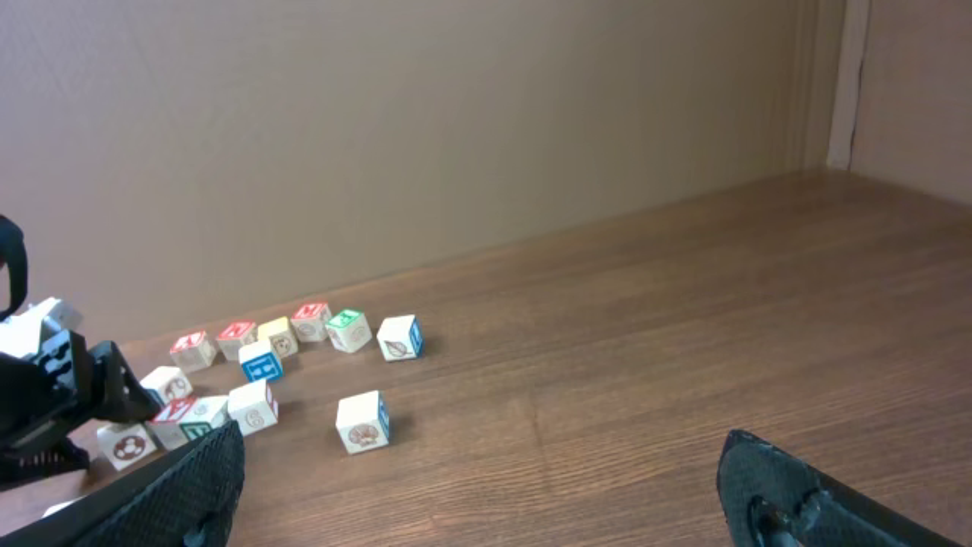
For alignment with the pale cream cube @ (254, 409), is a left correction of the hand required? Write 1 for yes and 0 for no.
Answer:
1
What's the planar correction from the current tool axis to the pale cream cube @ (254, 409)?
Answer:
Aligning the claw with the pale cream cube @ (254, 409) in the gripper frame takes 18.5 cm left and 19.4 cm down.
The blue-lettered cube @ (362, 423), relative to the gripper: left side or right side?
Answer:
It's left for the blue-lettered cube @ (362, 423).
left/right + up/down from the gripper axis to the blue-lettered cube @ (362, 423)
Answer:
You'd move 8.5 cm left and 17.0 cm down.
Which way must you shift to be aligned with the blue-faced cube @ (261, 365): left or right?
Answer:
I'd say left.
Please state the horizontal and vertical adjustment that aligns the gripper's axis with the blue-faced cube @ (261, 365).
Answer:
It's 20.9 cm left and 20.1 cm down in the gripper's frame.
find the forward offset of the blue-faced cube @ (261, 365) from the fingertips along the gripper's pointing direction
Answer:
Still 31.2 cm.
